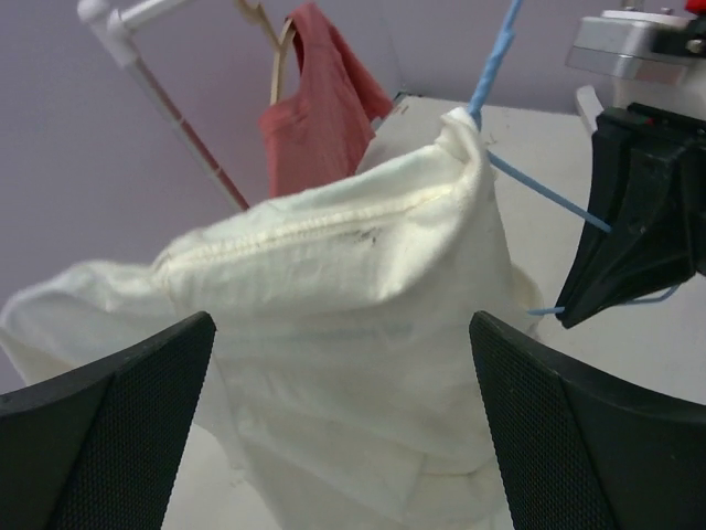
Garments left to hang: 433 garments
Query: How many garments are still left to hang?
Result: 433 garments
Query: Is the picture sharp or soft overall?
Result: Soft
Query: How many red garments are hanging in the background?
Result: There is one red garment hanging in the background.
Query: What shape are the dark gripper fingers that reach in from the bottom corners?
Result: Tapered to a point
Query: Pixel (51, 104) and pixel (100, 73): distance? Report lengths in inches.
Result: 2.9 inches.
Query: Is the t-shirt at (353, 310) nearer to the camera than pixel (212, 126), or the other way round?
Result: The t-shirt at (353, 310).
